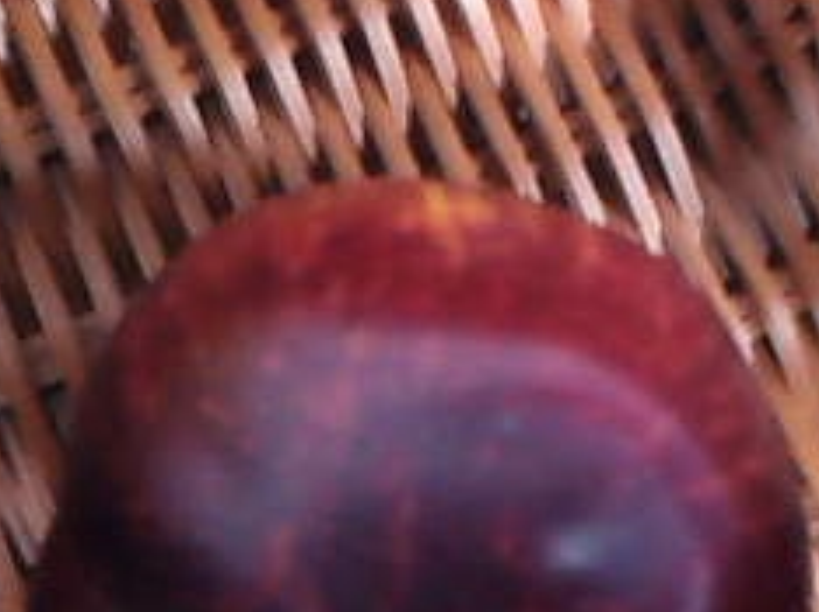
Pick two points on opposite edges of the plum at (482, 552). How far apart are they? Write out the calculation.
Actual size ≈ 5.4 cm
Edges: (43, 552), (810, 552)
Size in pixels = 810 − 43 = 767 px
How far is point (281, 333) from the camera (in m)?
0.10
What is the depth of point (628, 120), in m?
0.17
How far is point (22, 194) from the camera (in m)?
0.16
